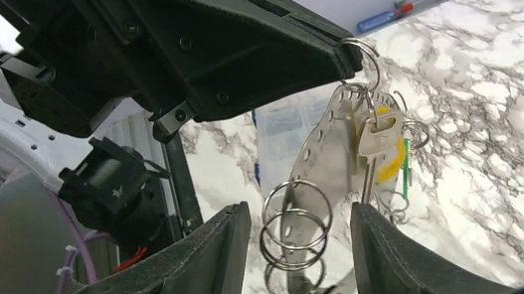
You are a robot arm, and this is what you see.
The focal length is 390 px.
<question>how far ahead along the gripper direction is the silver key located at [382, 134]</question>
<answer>The forward distance from the fingertips along the gripper's axis to the silver key located at [382, 134] is 0.033m.</answer>
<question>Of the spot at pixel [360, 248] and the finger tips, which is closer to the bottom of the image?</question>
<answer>The spot at pixel [360, 248] is closer to the bottom edge than the finger tips.</answer>
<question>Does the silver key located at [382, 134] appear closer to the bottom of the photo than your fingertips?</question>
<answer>No.</answer>
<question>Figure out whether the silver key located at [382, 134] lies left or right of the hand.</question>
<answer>With respect to the fingers, the silver key located at [382, 134] is located on the right.</answer>
